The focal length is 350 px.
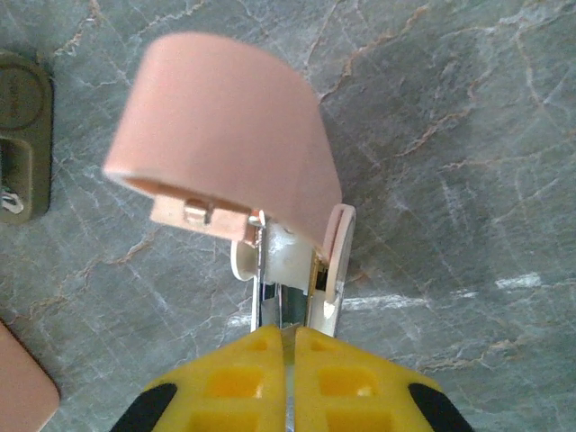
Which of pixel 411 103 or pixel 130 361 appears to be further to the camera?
pixel 130 361

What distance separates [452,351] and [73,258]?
146 millimetres

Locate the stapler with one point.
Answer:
(225, 135)

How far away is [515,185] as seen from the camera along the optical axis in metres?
0.09

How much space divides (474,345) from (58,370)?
0.19 m

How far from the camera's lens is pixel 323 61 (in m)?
0.09

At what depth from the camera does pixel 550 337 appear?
0.319 ft

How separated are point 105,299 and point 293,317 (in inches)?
3.57

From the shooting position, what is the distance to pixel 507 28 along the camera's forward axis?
78mm

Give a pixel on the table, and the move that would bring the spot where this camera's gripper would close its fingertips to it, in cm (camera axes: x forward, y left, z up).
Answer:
[468, 135], offset (-0.6, -4.4, 5.5)

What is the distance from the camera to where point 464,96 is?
0.09m

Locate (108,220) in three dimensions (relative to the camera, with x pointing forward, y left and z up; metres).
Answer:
(0.131, 0.069, -0.003)

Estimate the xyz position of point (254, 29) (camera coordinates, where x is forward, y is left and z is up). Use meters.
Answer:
(0.094, 0.010, 0.049)

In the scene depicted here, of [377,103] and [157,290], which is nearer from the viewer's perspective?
[377,103]

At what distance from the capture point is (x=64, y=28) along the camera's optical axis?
110mm

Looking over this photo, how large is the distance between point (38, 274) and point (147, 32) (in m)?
0.12

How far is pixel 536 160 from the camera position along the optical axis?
0.278 ft

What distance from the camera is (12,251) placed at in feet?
0.51

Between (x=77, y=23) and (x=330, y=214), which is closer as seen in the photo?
(x=330, y=214)
